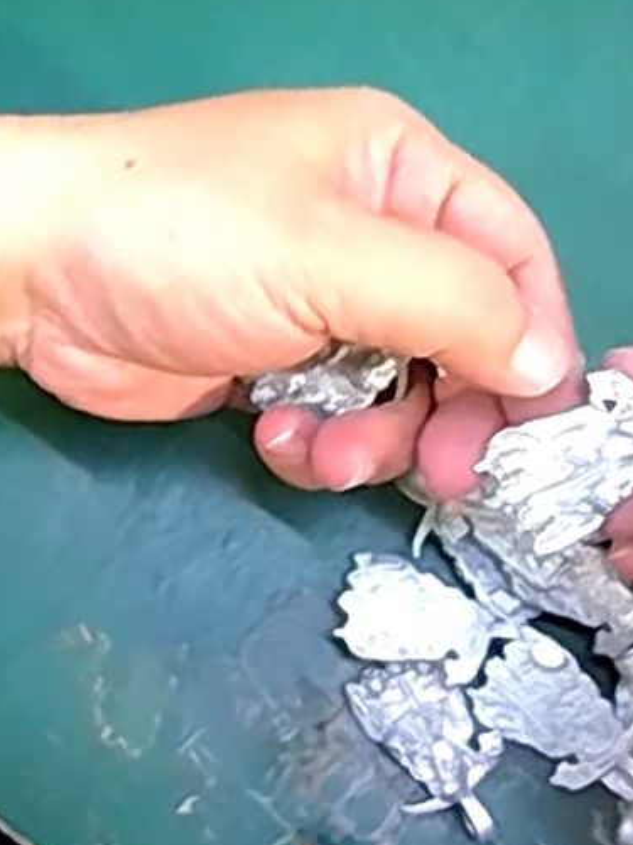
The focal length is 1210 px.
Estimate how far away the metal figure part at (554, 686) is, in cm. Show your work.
Edges: (493, 656), (594, 757)
Real size ≈ 3.1 cm
Apparent size = √((594 − 493)² + (757 − 656)²) = 143 px
Depth = focal length × real size / apparent size = 1210 × 3.1 / 143 = 26.2 cm
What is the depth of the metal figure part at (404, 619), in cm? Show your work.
Edges: (338, 596), (490, 643)
Real size ≈ 3.5 cm
Apparent size = √((490 − 338)² + (643 − 596)²) = 159 px
Depth = focal length × real size / apparent size = 1210 × 3.5 / 159 = 26.6 cm
